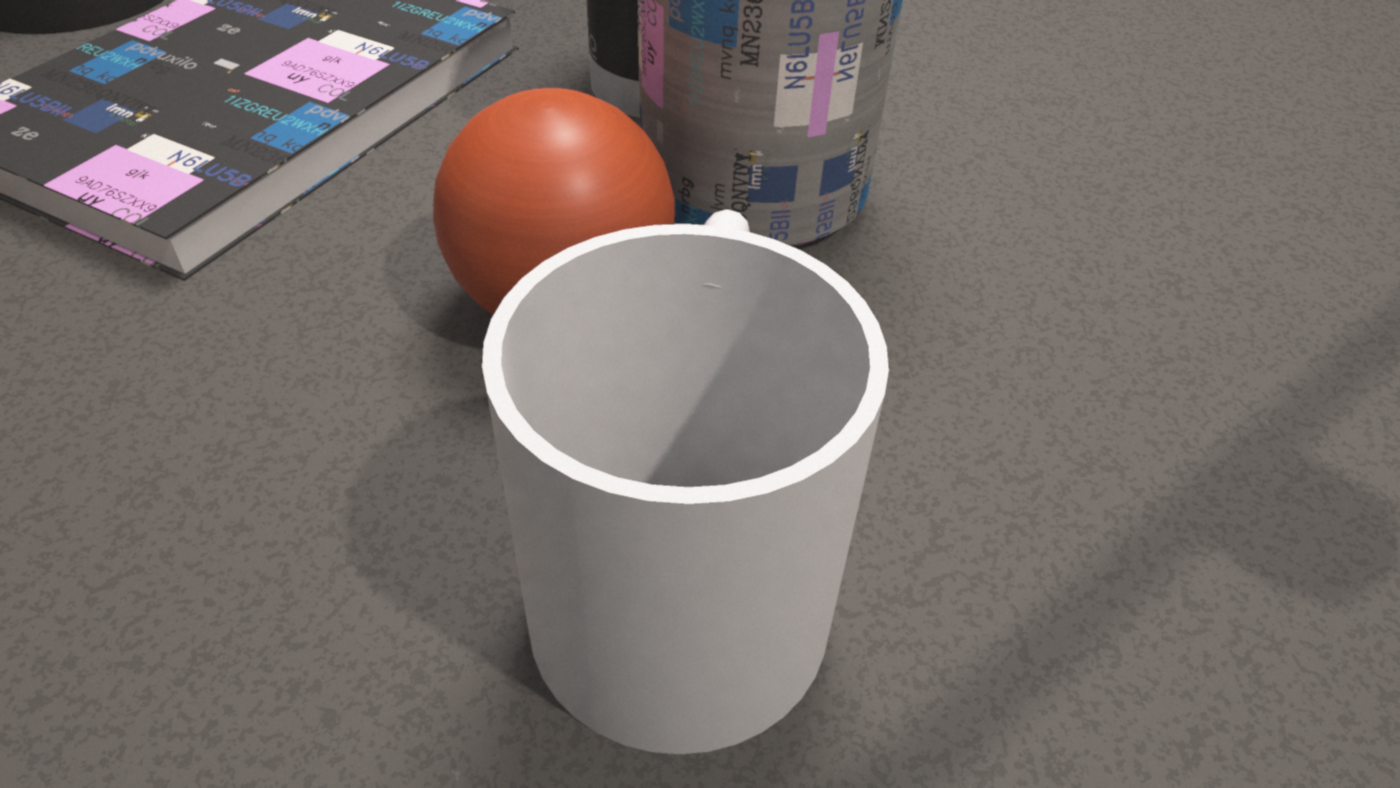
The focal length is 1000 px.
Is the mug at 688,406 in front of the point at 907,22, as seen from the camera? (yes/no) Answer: yes
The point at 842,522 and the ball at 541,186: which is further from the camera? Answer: ball at 541,186
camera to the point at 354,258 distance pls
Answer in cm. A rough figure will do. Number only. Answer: 32
